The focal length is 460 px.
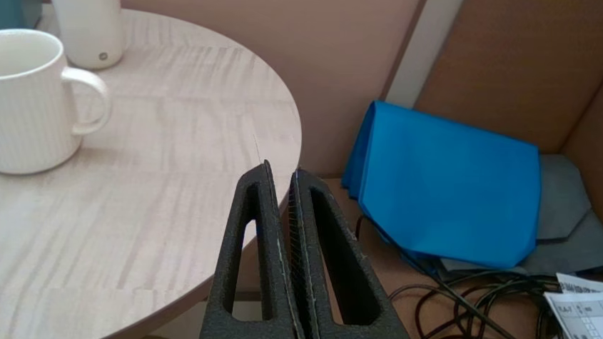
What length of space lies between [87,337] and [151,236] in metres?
0.090

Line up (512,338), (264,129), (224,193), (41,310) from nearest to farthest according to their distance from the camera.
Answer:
(41,310) → (224,193) → (264,129) → (512,338)

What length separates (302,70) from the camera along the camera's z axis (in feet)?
2.712

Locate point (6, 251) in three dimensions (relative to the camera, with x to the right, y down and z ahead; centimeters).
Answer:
(-21.5, 5.9, 30.7)

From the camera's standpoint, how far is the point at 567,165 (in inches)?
33.01

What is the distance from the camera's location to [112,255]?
31.5 centimetres

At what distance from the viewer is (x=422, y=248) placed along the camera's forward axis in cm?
70.6

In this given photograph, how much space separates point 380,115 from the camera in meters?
0.764

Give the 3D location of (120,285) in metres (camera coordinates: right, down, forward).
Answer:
(-0.123, 0.078, 0.296)

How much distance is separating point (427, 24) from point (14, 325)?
0.717 meters

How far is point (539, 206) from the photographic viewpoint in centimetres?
76.3

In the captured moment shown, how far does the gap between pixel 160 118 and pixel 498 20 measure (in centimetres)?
53.4

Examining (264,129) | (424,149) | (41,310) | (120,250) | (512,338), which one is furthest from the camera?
(424,149)

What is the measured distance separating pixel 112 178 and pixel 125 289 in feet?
0.410

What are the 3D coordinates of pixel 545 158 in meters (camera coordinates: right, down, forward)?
(0.424, -0.017, 0.855)

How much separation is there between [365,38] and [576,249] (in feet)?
1.573

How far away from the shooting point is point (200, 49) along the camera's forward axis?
603 millimetres

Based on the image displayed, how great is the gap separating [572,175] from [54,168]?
798 mm

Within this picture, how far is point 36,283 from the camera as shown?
0.949 feet

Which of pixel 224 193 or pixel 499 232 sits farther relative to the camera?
pixel 499 232

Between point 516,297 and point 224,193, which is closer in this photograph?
point 224,193

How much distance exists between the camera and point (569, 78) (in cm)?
79.3

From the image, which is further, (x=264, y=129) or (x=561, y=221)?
(x=561, y=221)
